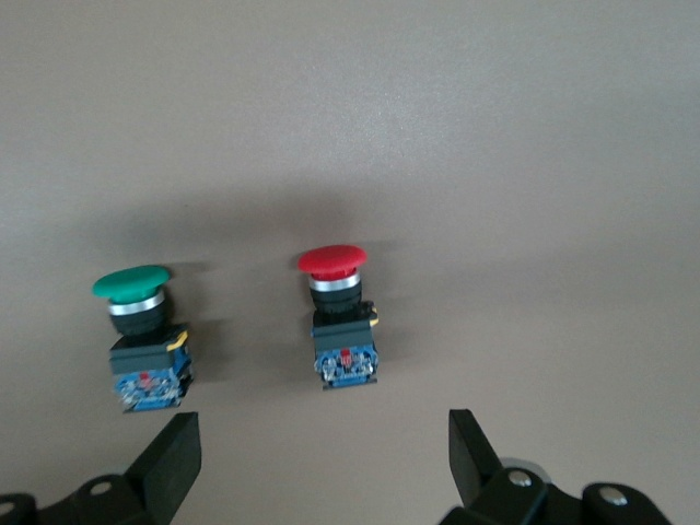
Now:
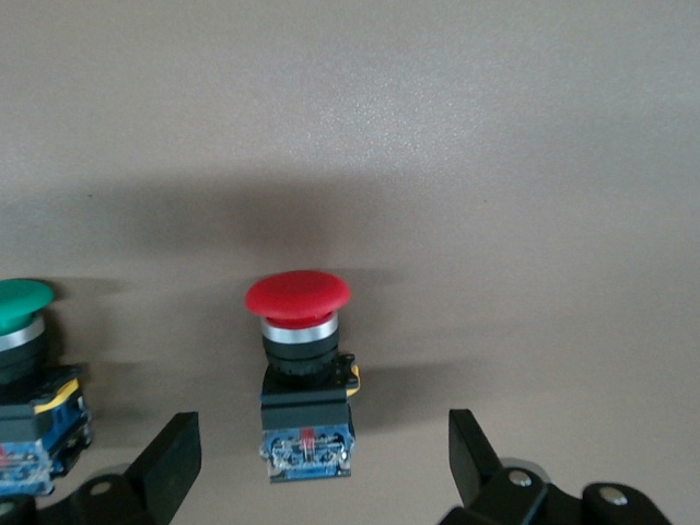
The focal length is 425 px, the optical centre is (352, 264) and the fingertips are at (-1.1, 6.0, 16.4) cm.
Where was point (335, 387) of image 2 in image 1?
[361, 319]
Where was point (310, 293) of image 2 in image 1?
[339, 257]
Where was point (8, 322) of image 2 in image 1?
[145, 292]
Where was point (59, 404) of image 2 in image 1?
[179, 345]
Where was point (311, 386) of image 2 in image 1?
[345, 320]
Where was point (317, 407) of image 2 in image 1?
[351, 334]
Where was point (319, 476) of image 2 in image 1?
[356, 383]
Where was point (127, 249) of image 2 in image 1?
[212, 241]
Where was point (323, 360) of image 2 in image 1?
[352, 301]
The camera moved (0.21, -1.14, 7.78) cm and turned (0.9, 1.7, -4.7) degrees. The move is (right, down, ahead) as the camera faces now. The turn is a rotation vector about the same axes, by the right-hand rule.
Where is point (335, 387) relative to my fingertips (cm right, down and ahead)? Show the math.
Same point in image 1: (361, 319)
Lens distortion: small
Without the rotation = (361, 319) rotated by (-0.9, -1.7, 4.7) degrees = (344, 326)
Parallax in y = 326 - 387 = -61 px
Pixels from centre = 326 - 264 = 62 px
Depth = (focal length * move down - pixels from centre * move ahead) / parallax = (425 * (-1.14) - 62 * 7.78) / (-61) = (-484.5 - 482.36) / (-61) = -966.86 / (-61) = 15.9 cm
Right of the camera = (x - centre x) * depth / focal length = (335 - 352) * 15.9 / 425 = -0.6 cm
Down from the camera = (y - centre y) * depth / focal length = (387 - 264) * 15.9 / 425 = 4.6 cm
Offset = (right, down, depth) - fingertips = (-0.6, 4.6, 15.9) - (-1.1, 6.0, 16.4) = (0.5, -1.4, -0.5) cm
Between the fingers? maybe
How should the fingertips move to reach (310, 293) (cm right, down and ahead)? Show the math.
Same point in image 1: (339, 257)
Lens distortion: small
Without the rotation = (339, 257) rotated by (-0.9, -1.7, 4.7) degrees = (327, 262)
Parallax in y = 262 - 293 = -31 px
Pixels from centre = 262 - 264 = -2 px
Depth = (focal length * move down - pixels from centre * move ahead) / parallax = (425 * (-1.14) - (-2) * 7.78) / (-31) = (-484.5 - (-15.56)) / (-31) = -468.94 / (-31) = 15.1 cm
Right of the camera = (x - centre x) * depth / focal length = (310 - 352) * 15.1 / 425 = -1.5 cm
Down from the camera = (y - centre y) * depth / focal length = (293 - 264) * 15.1 / 425 = 1.0 cm
Offset = (right, down, depth) - fingertips = (-1.5, 1.0, 15.1) - (-1.1, 6.0, 16.4) = (-0.4, -5.0, -1.3) cm
Between the fingers? no
